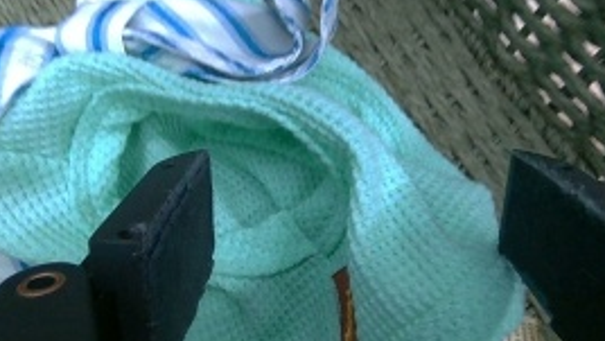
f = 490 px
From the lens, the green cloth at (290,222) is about six inches away.
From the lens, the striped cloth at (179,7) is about five inches away.
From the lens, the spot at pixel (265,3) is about five inches away.
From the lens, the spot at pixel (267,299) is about six inches away.
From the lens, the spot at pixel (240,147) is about six inches away.
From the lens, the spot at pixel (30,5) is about seven inches away.
